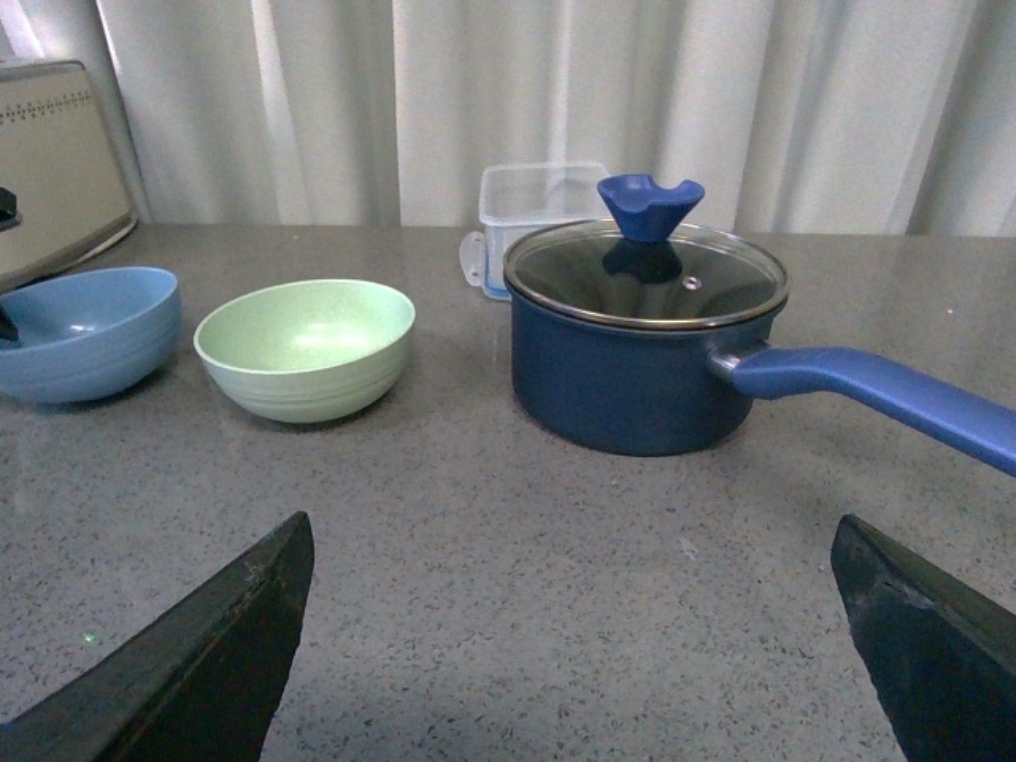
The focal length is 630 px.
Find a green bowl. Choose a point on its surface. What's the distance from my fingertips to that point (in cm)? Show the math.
Where the fingertips would meet: pixel (558, 530), depth ≈ 10.0 cm
Green bowl: pixel (305, 351), depth ≈ 45.3 cm
Forward = object depth - fingertip depth = 45.3 - 10.0 = 35.3 cm
Right of the fingertips ≈ -15.3 cm
Down from the fingertips ≈ -4.9 cm
Total distance = sqrt(forward^2 + right^2 + down^2) = sqrt(35.3^2 + (-15.3)^2 + (-4.9)^2) = 38.8 cm
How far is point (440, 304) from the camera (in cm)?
56.2
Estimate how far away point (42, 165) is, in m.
0.590
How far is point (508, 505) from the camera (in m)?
0.335
